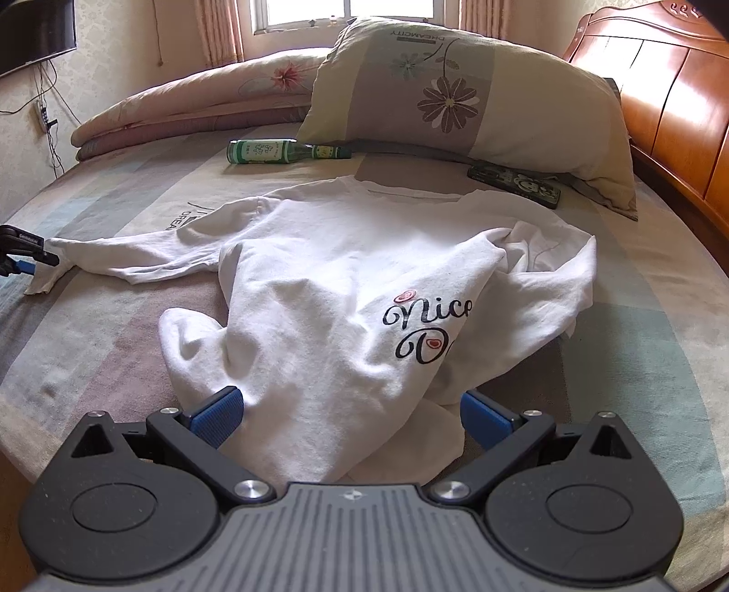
Input: I need the actual distance from pixel x=554, y=171 to the large flowered pillow seen at x=455, y=91, not the on-screen one. Answer in inches.
Output: Around 8.9 inches.
Input: From the camera, how far is the dark flat case seen at x=515, y=184 (inches)?
Output: Around 19.1 inches.
Input: Say the depth of pixel x=602, y=184. Answer in inches.
Output: Around 17.9 inches.
Input: how far is it pixel x=256, y=277 to the dark flat case seen at x=515, y=184
Answer in inches.
Output: Around 18.2 inches.
Input: So how far is pixel x=189, y=256 from pixel x=466, y=59 (inches)?
Output: Around 22.5 inches.
